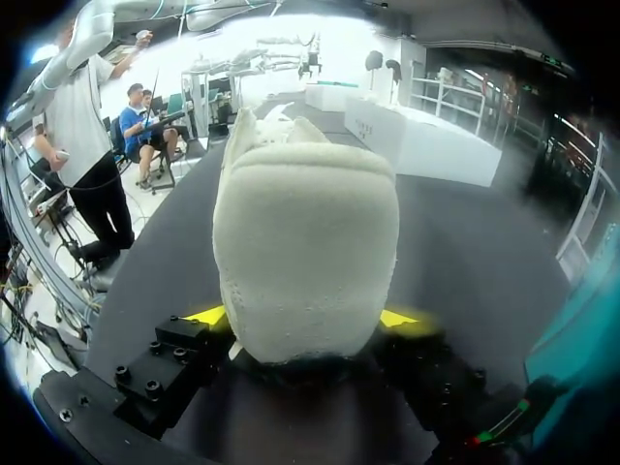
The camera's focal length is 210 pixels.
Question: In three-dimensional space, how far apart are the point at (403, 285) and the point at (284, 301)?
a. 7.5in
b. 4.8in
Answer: b.

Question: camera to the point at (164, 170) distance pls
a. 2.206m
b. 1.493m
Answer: a.

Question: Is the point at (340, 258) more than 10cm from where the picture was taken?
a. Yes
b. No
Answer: b.

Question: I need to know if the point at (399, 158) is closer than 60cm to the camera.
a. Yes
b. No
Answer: a.

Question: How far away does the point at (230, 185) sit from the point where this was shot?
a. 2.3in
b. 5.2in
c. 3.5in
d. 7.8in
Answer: a.

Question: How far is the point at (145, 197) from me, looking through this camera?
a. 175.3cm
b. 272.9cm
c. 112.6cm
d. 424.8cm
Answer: a.

